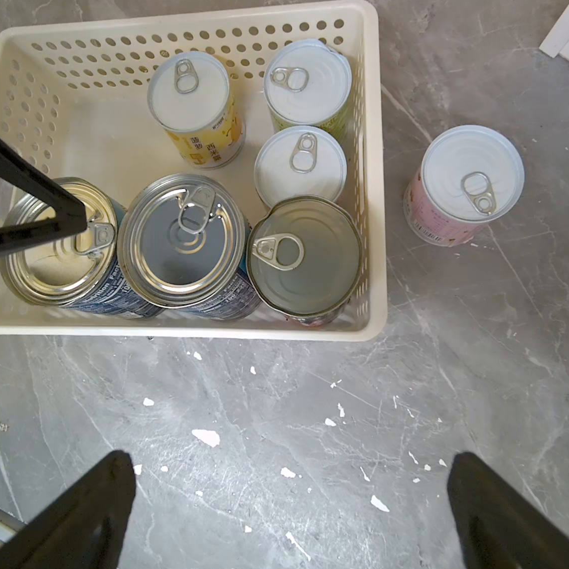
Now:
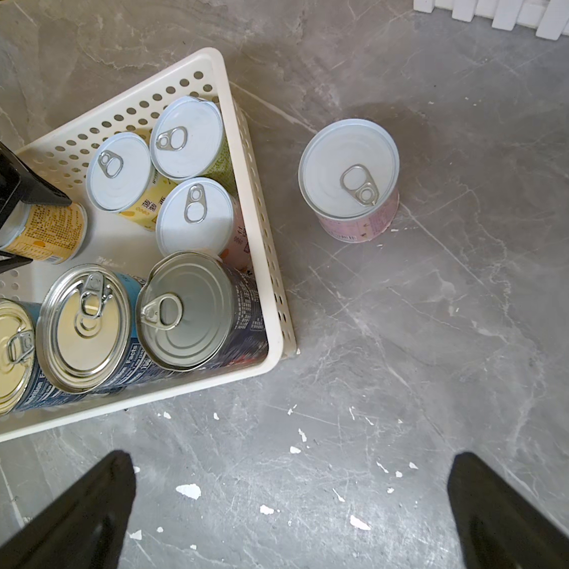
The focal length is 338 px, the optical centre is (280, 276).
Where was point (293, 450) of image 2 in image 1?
[328, 422]
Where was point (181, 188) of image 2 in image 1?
[292, 131]
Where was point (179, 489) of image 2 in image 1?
[195, 433]
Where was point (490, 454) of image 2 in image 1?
[514, 468]
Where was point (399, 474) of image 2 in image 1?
[427, 467]
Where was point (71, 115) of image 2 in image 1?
[149, 6]
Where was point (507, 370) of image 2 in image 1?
[546, 399]
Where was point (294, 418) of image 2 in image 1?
[336, 392]
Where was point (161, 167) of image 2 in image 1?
[271, 102]
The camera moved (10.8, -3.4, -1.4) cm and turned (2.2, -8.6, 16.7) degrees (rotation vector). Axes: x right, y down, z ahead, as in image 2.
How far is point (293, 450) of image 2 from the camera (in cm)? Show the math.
Match in image 1: (328, 422)
Lens distortion: small, but non-square pixels can throw off triangulation
Estimated depth ≈ 29.3 cm
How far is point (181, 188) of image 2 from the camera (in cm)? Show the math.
Match in image 1: (292, 131)
Lens distortion: small, but non-square pixels can throw off triangulation
Estimated depth ≈ 29.9 cm
